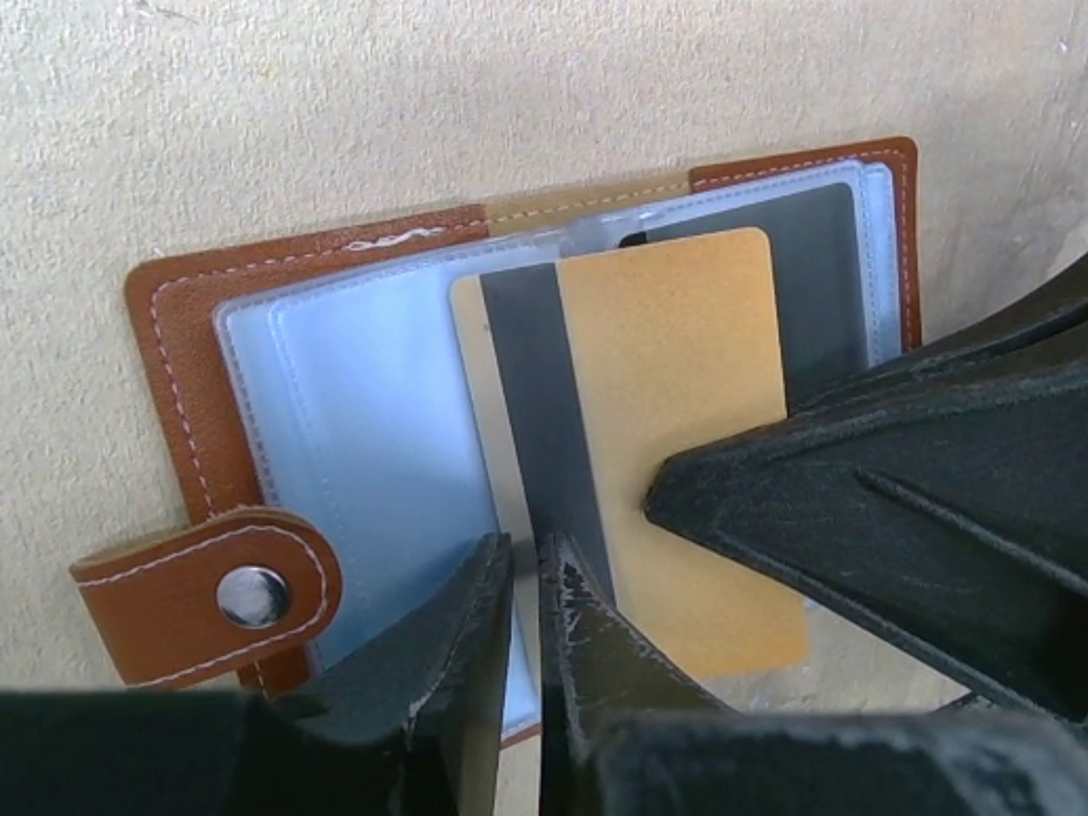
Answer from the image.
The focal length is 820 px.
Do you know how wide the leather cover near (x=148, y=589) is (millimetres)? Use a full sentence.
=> A gripper closing on the leather cover near (x=148, y=589) needs an opening of about 21 millimetres.
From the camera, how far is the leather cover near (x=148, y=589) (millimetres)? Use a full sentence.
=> The leather cover near (x=148, y=589) sits 113 millimetres from the camera.
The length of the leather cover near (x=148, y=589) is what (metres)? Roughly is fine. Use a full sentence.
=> From one end to the other, the leather cover near (x=148, y=589) is roughly 0.04 metres.
